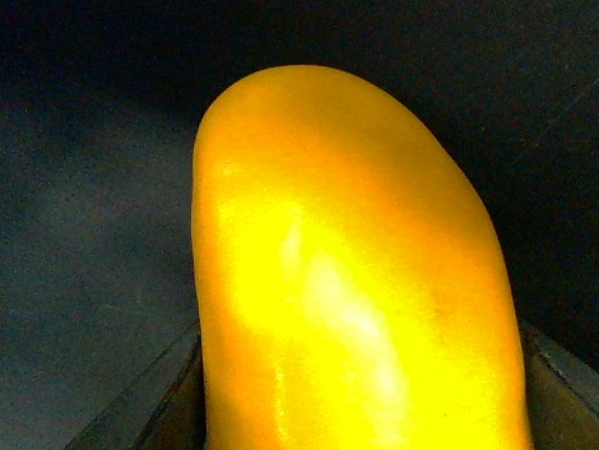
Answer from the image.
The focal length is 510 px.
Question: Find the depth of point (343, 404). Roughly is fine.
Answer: 7 cm

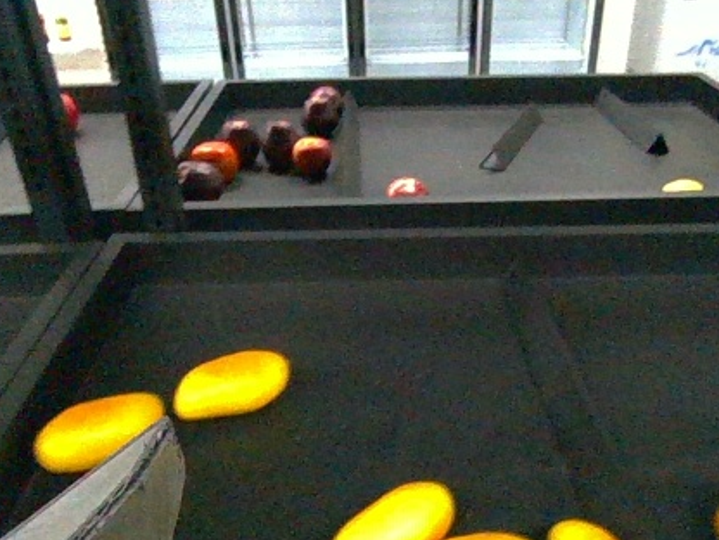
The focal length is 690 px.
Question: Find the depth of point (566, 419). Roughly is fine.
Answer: 67 cm

